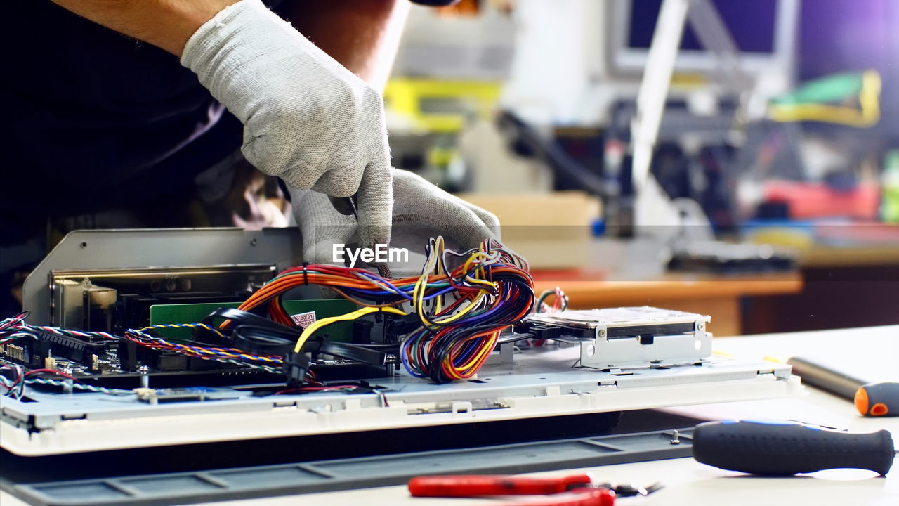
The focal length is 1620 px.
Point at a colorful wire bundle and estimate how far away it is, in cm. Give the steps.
Position in the image: (428, 294)
Edge pixels: (247, 299), (530, 307)
Apparent size = sqrt((530 - 247)^2 + (307 - 299)^2) = 283 px
True size: about 20.3 cm
Depth = focal length * true size / apparent size = 1620 * 20.3 / 283 = 116.2 cm
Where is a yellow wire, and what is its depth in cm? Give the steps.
Position in the image: (339, 319)
Edge pixels: (293, 346), (395, 308)
Apparent size = sqrt((395 - 293)^2 + (346 - 308)^2) = 109 px
True size: about 7.5 cm
Depth = focal length * true size / apparent size = 1620 * 7.5 / 109 = 111.5 cm
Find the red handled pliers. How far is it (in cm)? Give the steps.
Position in the image: (528, 487)
Edge pixels: (409, 485), (661, 487)
Apparent size = sqrt((661 - 409)^2 + (487 - 485)^2) = 252 px
True size: about 15.7 cm
Depth = focal length * true size / apparent size = 1620 * 15.7 / 252 = 100.9 cm
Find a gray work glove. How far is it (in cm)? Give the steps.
Position in the image: (407, 221)
Edge pixels: (298, 224), (495, 217)
Apparent size = sqrt((495 - 298)^2 + (224 - 217)^2) = 197 px
True size: about 16.6 cm
Depth = focal length * true size / apparent size = 1620 * 16.6 / 197 = 136.5 cm
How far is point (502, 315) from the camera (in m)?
1.176
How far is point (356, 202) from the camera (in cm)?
129.3
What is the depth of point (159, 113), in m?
1.534
